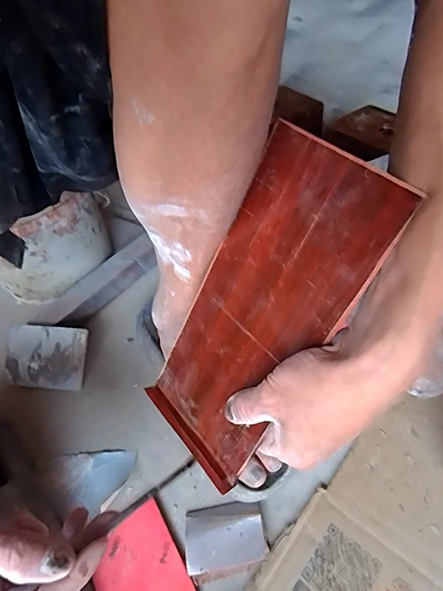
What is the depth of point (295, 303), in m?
0.281
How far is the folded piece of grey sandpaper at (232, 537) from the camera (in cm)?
36.3
